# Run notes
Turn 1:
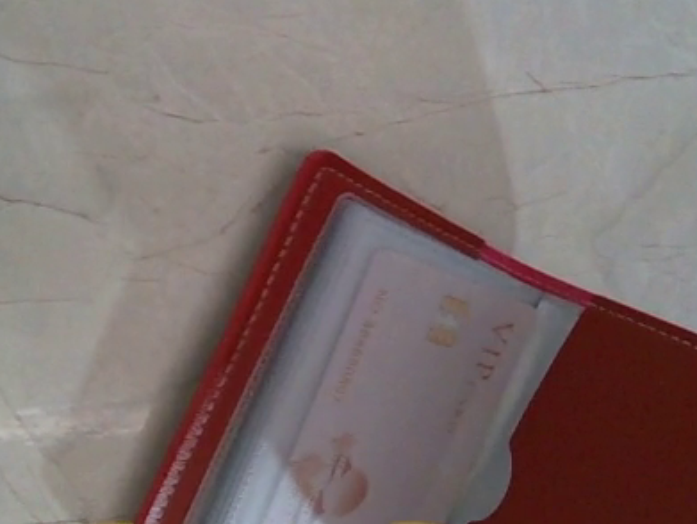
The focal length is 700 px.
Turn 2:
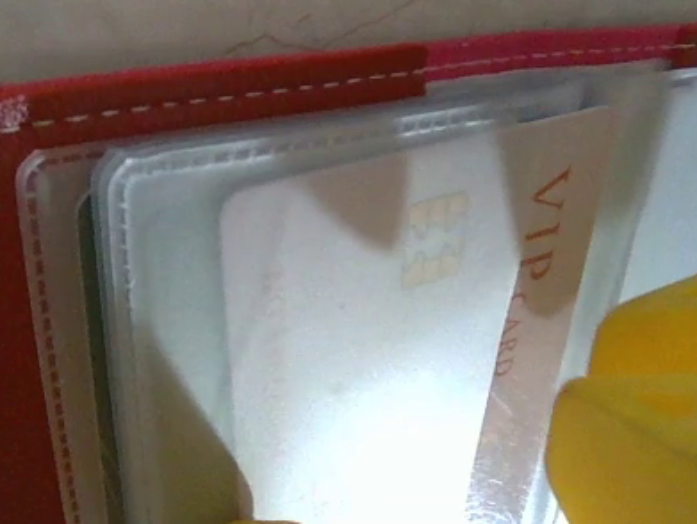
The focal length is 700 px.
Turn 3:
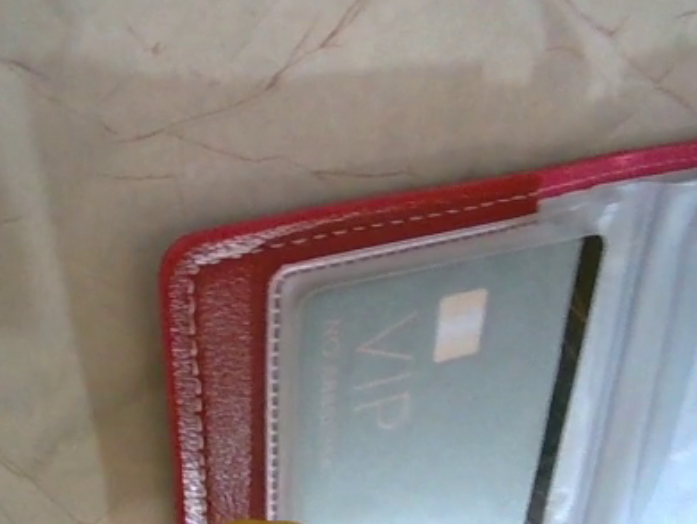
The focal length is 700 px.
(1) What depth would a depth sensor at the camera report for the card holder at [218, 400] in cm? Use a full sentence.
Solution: The card holder at [218, 400] is at a depth of 9.3 centimetres.
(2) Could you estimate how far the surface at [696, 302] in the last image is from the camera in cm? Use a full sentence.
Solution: From the lens, the surface at [696, 302] in the last image is about 13.4 centimetres away.
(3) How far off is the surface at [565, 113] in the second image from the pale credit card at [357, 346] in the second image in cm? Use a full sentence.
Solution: From the pale credit card at [357, 346] in the second image to the surface at [565, 113] in the second image it is 3.9 centimetres.
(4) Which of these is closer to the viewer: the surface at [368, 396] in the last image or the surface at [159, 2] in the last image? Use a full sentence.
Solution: Between the surface at [368, 396] in the last image and the surface at [159, 2] in the last image, the one more in the foreground is the surface at [159, 2] in the last image.
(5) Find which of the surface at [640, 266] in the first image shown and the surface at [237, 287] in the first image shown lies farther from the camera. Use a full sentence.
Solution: Between the surface at [640, 266] in the first image shown and the surface at [237, 287] in the first image shown, the one lying at greater depth is the surface at [640, 266] in the first image shown.
